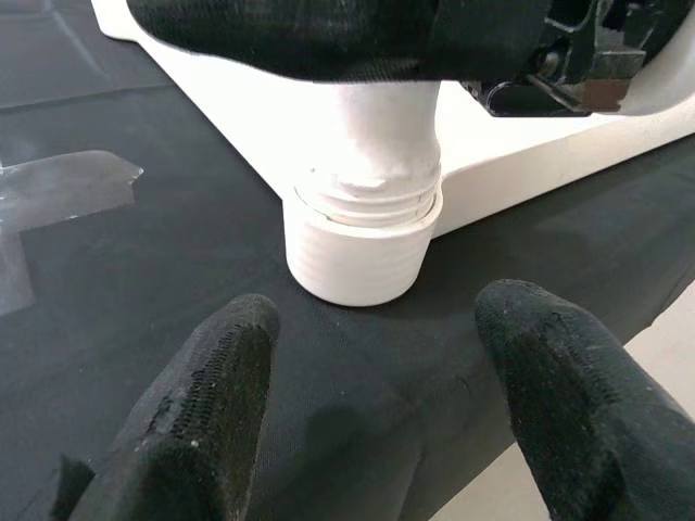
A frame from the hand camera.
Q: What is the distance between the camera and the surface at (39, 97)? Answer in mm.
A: 275 mm
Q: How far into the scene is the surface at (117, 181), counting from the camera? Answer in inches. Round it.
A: 9 in
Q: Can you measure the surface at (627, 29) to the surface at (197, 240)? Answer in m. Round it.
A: 0.17 m
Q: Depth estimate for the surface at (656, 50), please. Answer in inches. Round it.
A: 4 in
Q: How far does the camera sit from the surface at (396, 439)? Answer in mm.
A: 138 mm
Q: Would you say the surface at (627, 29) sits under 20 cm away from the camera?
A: yes
